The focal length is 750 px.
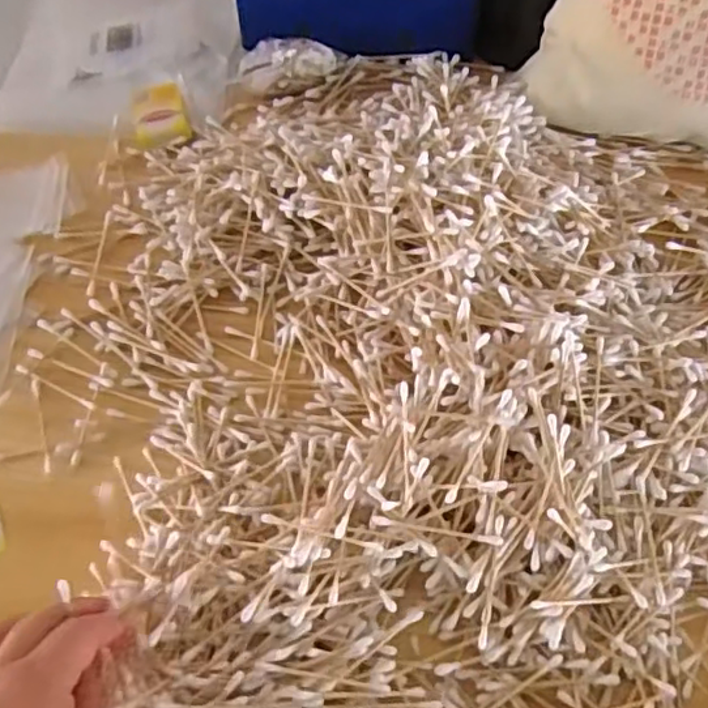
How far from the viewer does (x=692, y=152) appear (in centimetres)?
58.9

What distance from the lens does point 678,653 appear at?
0.415 metres

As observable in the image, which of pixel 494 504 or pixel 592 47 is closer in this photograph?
pixel 494 504

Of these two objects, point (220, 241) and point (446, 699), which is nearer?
point (446, 699)

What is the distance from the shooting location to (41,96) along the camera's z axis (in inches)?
26.83

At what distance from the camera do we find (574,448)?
44.5 centimetres

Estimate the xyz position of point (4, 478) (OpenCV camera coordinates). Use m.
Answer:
(-0.225, 0.081, 0.498)

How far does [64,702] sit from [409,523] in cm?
19.3

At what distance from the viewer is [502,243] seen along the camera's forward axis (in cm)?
50.1

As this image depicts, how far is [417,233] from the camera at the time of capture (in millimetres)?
516

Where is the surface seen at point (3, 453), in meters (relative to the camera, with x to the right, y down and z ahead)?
(-0.229, 0.066, 0.504)

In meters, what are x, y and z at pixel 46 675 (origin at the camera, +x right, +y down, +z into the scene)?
(-0.140, 0.147, 0.349)

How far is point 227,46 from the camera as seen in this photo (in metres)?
0.676

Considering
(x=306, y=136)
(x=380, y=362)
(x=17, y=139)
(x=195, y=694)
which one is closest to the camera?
(x=195, y=694)

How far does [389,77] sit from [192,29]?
183mm

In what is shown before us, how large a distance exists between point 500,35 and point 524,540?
0.430 m

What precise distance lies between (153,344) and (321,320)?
0.119m

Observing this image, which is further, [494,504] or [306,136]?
[306,136]

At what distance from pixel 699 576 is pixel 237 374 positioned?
0.323 meters

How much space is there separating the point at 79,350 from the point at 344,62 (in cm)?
32.1

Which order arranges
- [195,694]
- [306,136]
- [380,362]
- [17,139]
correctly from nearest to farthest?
[195,694]
[380,362]
[306,136]
[17,139]

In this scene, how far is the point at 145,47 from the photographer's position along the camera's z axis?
2.219 feet

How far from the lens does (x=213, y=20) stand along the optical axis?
26.92 inches
